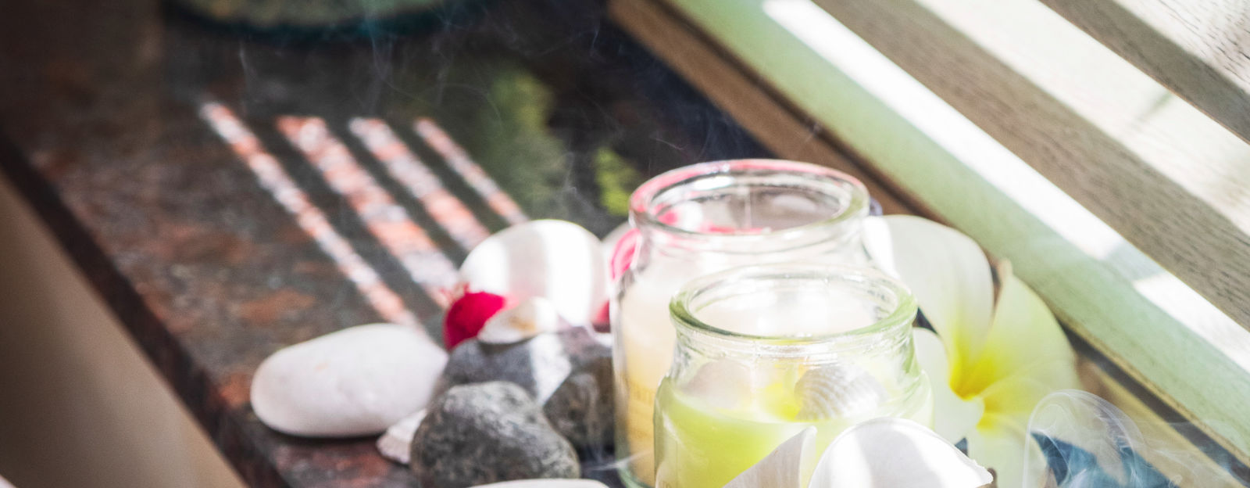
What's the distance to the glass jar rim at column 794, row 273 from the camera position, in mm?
406 mm
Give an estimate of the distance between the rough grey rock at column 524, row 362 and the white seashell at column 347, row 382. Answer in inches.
2.1 in
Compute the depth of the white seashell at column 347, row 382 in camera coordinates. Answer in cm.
47.0 cm
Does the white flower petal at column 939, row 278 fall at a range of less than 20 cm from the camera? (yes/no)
no
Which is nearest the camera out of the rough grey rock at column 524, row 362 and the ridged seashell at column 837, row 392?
the ridged seashell
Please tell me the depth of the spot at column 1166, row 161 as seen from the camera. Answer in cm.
36.4 cm
